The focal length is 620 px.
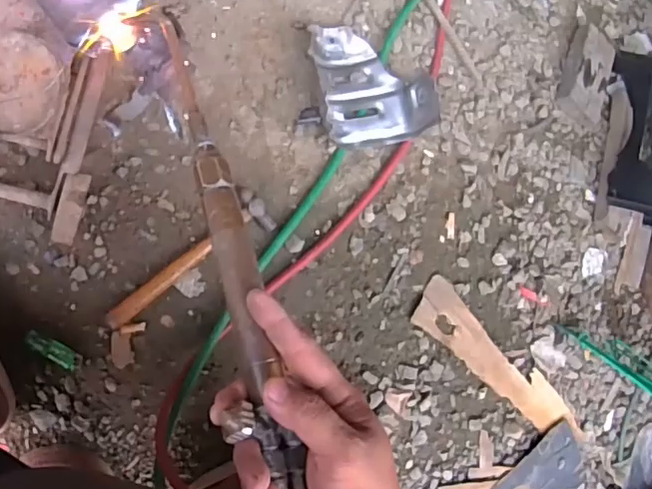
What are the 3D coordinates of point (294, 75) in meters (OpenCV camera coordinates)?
(-0.038, -0.245, 0.876)

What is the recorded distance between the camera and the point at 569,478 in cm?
102.1

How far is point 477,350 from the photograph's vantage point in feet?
3.168

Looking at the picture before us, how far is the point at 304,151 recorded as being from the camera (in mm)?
874

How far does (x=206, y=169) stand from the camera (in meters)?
0.438

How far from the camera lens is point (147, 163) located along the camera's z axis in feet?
2.558

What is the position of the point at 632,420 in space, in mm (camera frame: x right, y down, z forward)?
(655, 329, 1112)

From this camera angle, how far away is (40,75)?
555mm

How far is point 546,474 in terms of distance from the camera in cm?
100.2

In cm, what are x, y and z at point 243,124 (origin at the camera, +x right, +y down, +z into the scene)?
(-11.0, -16.7, 84.2)

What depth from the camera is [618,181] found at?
39.86 inches

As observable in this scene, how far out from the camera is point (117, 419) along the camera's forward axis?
0.745m
